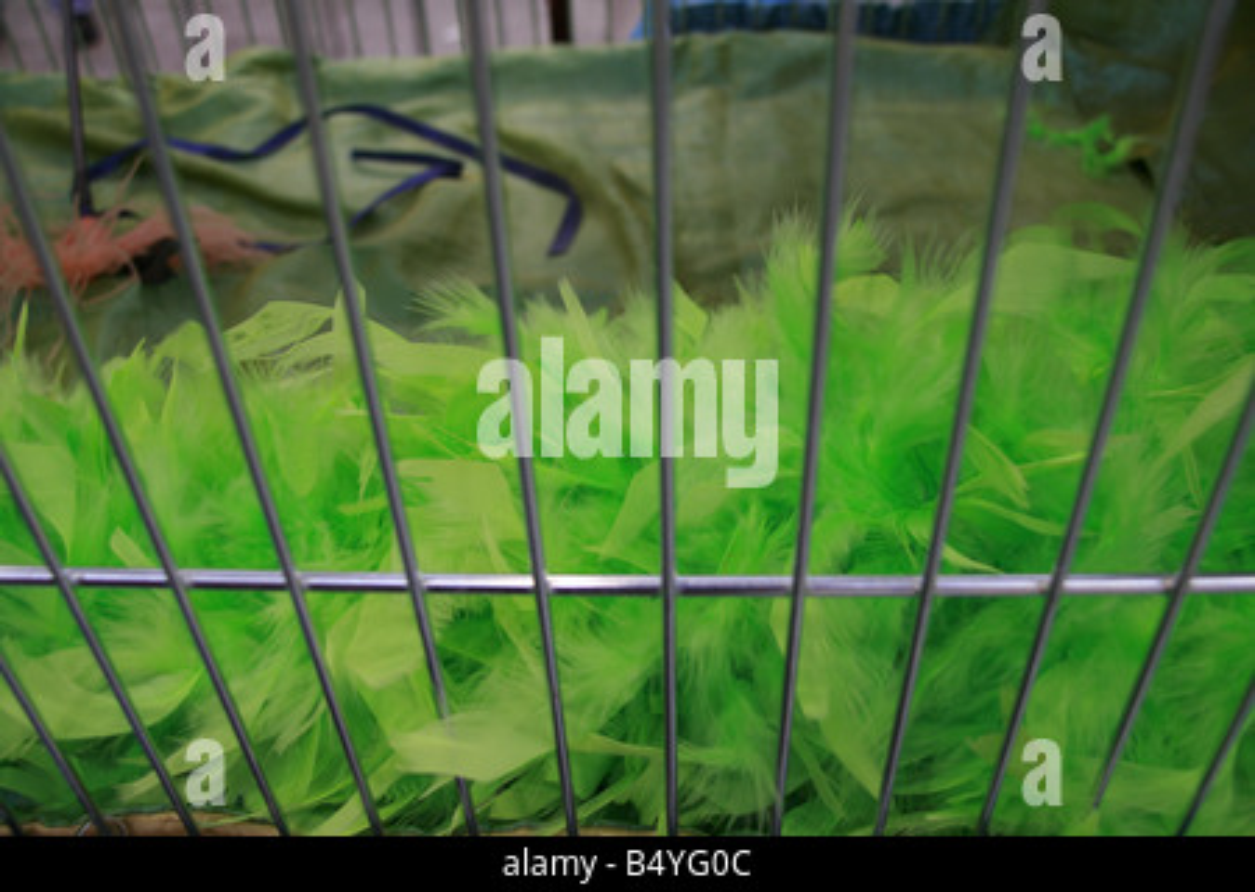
how far away is the blue ribbon at (372, 154) from the camera in this shot
Answer in mm.
Answer:
937
distance from the blue ribbon at (372, 154) to the point at (871, 745) (mm)?
Answer:
577
If you measured from the camera, would the point at (1197, 313) or the point at (751, 160) be closer?
Answer:
point at (1197, 313)
Let me know the depth of the point at (1024, 324). Answer in mm.
Answer:
504
How far is the point at (1197, 313) away from the point at (751, 160) (mm)?
Answer:
448
What depth does the camera see the point at (871, 745) at (mm)?
Answer:
498
